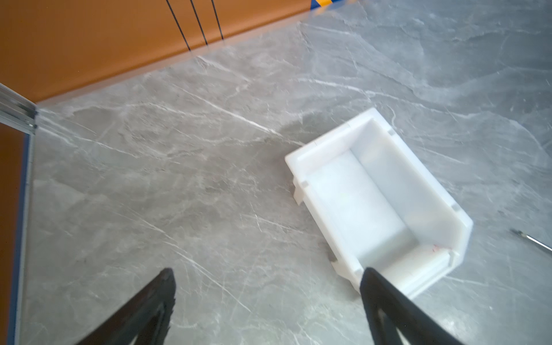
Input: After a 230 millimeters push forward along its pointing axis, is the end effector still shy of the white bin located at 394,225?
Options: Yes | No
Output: No
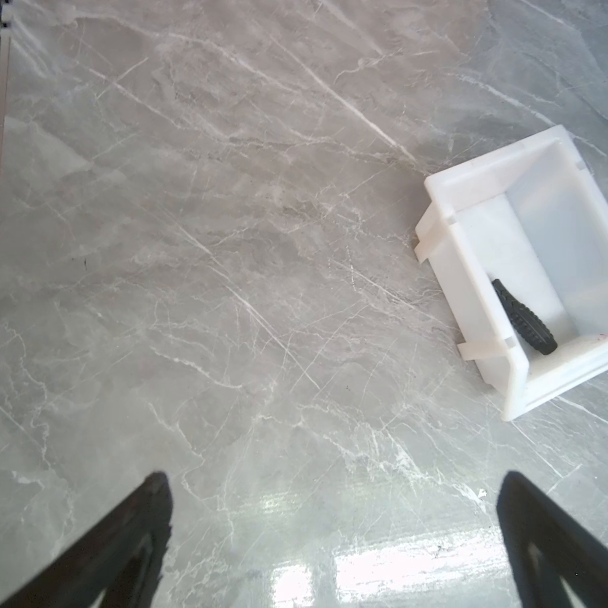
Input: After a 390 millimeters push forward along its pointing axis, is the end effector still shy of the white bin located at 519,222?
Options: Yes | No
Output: No
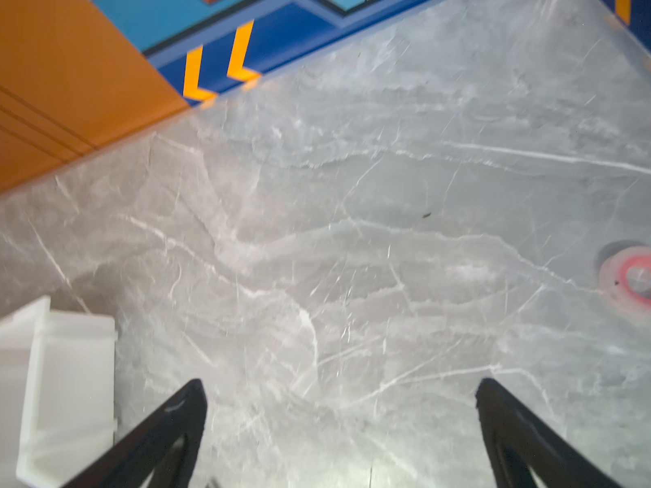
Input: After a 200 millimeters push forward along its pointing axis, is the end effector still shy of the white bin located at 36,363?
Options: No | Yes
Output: No
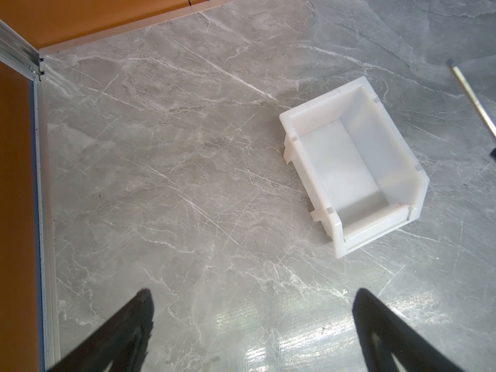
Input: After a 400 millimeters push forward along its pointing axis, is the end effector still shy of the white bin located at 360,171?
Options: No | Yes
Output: No
